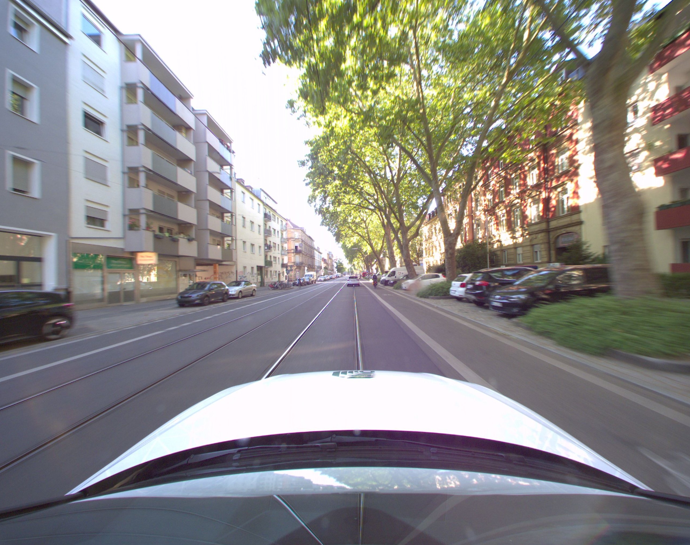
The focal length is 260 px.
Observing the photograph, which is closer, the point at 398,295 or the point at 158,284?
the point at 398,295

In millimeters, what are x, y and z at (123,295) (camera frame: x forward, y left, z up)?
(17663, 14707, -1515)

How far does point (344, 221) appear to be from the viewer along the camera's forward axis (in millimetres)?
38103

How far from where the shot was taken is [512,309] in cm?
807

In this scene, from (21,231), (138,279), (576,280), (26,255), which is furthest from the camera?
(138,279)

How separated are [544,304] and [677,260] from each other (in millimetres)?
12953

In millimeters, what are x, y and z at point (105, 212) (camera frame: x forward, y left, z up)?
(16368, 14775, 3633)

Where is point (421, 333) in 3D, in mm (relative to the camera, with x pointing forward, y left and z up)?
(6742, -2000, -1574)

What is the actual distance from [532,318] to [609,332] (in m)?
1.76

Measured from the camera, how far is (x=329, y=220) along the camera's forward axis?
43888mm

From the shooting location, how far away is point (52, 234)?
13.3m

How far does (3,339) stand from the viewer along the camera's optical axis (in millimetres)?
6807

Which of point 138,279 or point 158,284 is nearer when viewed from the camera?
point 138,279

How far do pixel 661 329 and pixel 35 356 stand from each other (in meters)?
13.0

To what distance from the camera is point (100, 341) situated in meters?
7.26

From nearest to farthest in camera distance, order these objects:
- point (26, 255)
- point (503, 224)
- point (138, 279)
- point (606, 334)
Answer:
point (606, 334), point (26, 255), point (138, 279), point (503, 224)

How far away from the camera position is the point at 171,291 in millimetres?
22052

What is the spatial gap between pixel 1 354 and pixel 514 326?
13.2 meters

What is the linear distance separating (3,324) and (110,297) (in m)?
11.4

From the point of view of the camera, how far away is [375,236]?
6297 cm

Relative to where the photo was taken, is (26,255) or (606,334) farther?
(26,255)

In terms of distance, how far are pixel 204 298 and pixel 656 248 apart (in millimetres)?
26149

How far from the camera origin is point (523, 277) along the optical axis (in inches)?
364
